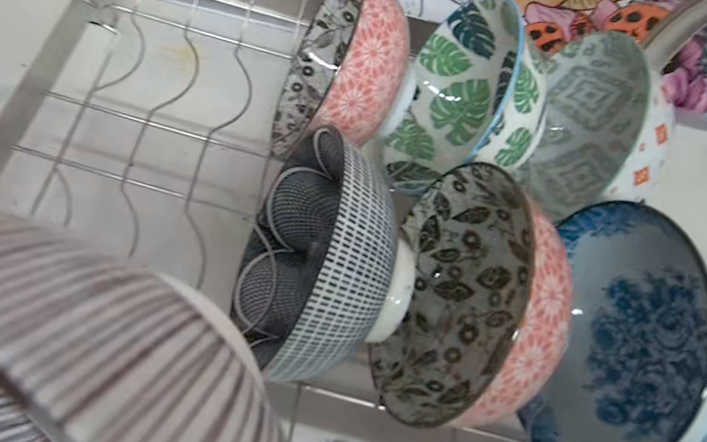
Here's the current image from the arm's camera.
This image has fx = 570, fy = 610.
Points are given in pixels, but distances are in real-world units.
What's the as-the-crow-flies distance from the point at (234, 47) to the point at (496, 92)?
~19.5 centimeters
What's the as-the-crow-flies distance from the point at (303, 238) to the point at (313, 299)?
~10.2 centimeters
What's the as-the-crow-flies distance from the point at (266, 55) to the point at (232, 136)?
~7.5 centimeters
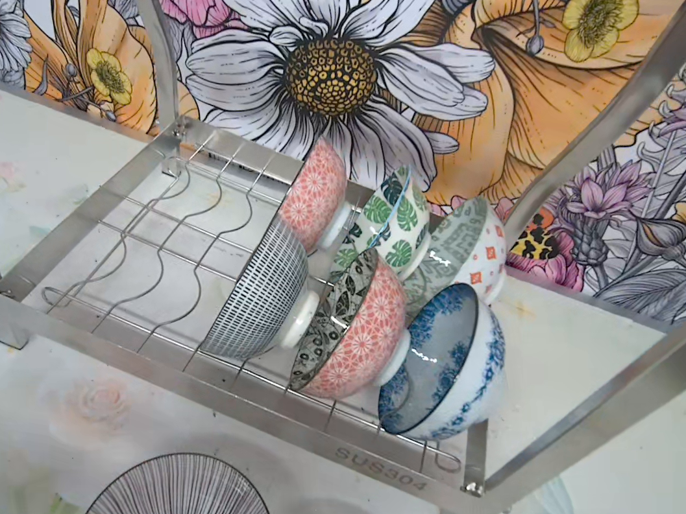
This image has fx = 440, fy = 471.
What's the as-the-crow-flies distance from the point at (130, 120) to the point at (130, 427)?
~43.7 centimeters
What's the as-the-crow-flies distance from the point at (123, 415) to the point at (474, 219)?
~33.2 centimeters
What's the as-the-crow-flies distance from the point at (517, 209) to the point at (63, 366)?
~43.0 centimeters
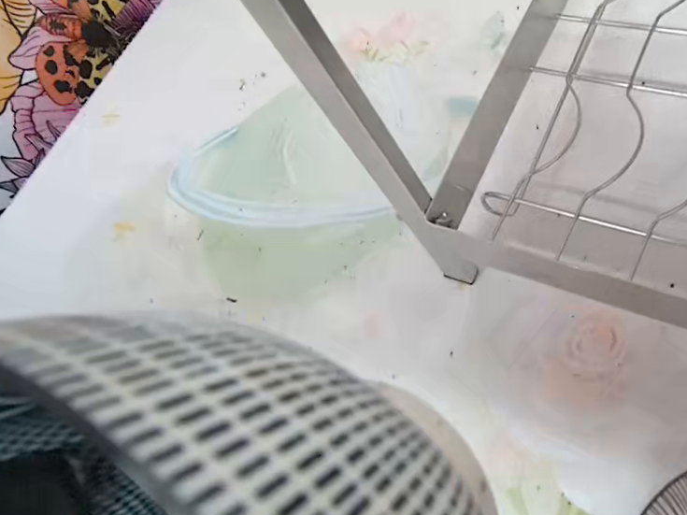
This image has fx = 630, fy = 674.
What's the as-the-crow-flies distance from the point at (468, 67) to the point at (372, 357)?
~20.8 centimeters
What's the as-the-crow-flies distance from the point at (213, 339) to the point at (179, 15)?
~65.1 centimeters
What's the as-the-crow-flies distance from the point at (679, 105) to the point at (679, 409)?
~17.5 centimeters
